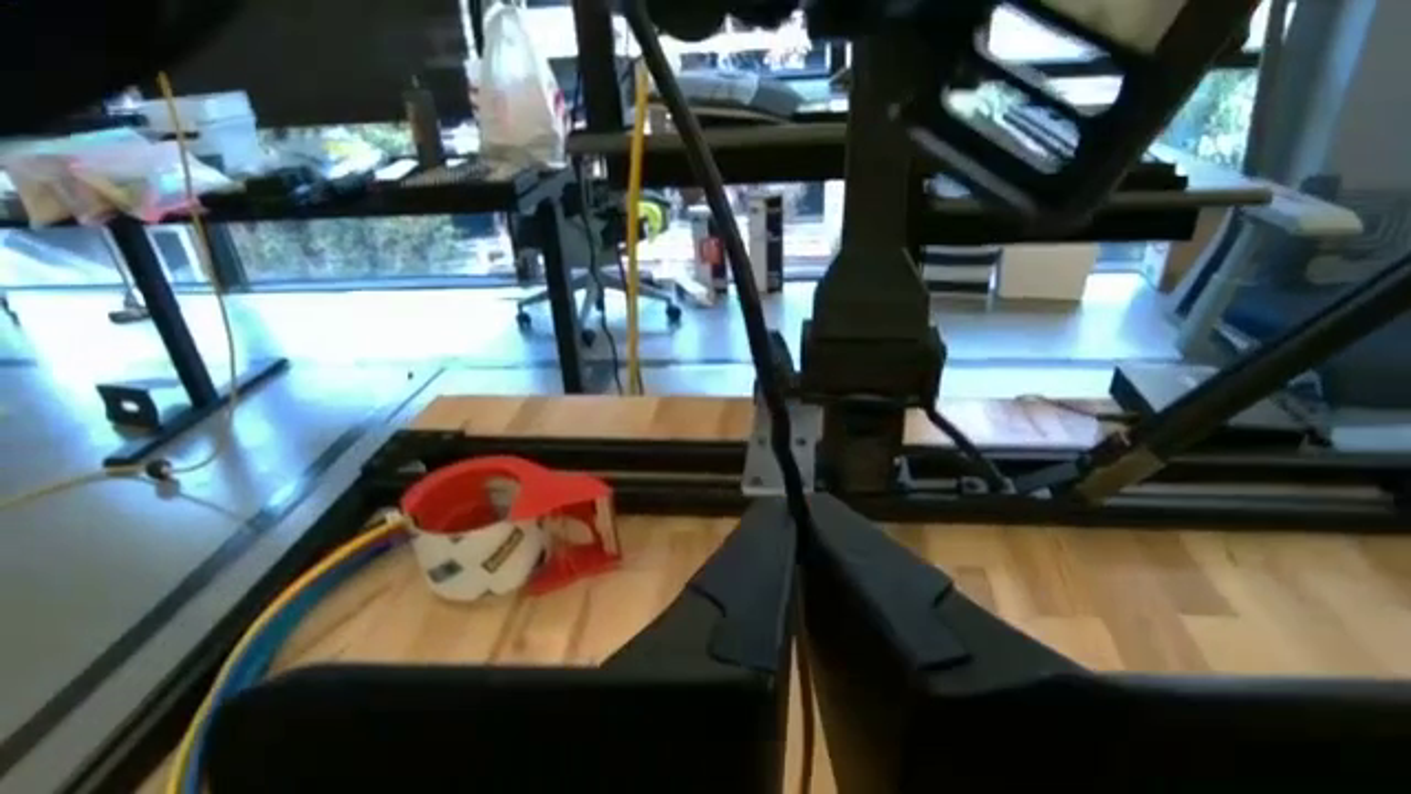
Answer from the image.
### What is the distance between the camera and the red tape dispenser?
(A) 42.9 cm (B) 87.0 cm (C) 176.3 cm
A

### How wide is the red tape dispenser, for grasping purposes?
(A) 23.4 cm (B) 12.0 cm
B

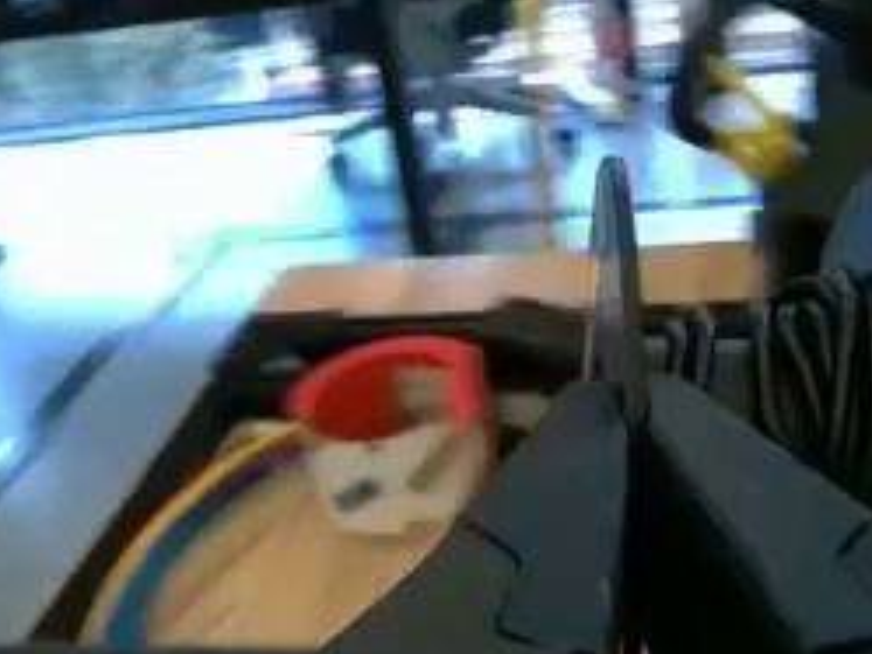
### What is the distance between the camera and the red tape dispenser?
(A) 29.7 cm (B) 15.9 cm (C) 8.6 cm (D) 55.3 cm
D

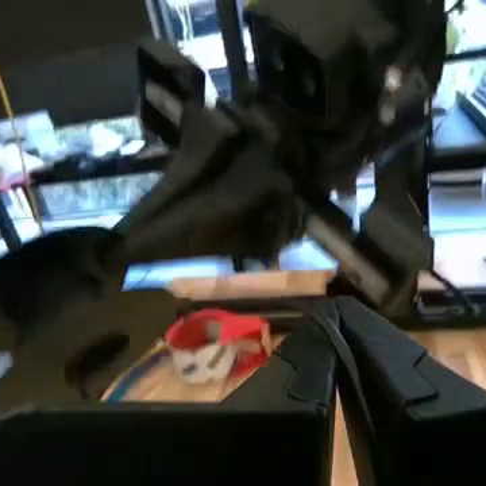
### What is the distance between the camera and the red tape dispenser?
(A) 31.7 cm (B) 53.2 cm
B

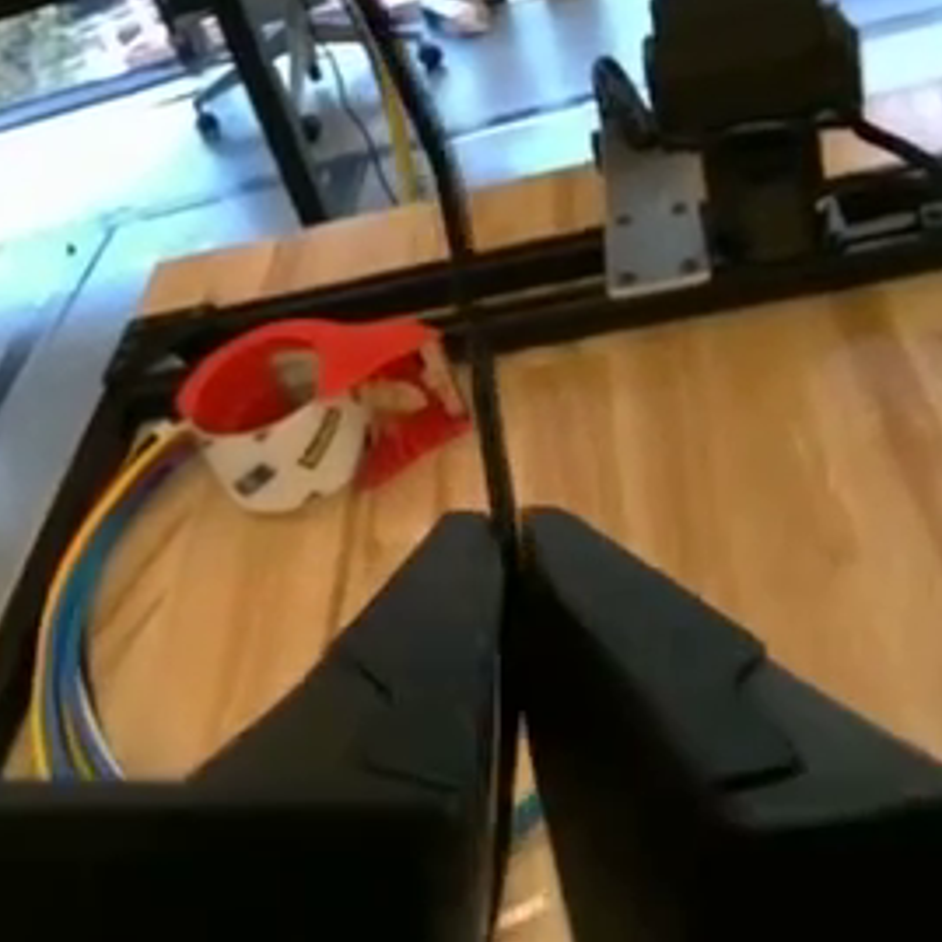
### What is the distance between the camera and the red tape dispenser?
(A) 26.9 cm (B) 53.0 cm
B

